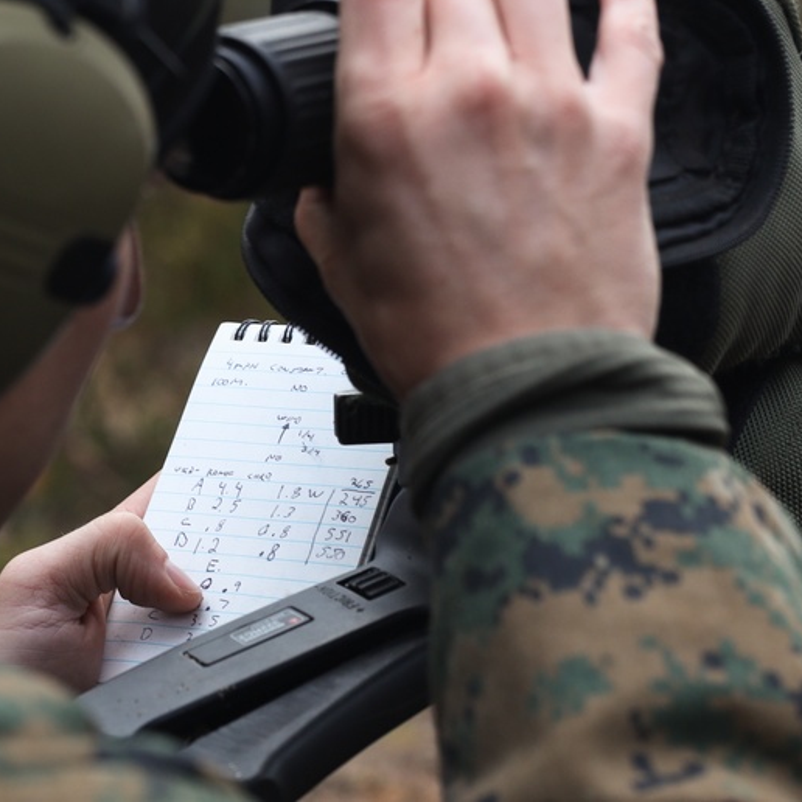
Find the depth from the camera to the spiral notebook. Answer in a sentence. The estimated depth of the spiral notebook from the camera is 29.2 inches.
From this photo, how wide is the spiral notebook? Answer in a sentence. The spiral notebook is approximately 2.4 inches in width.
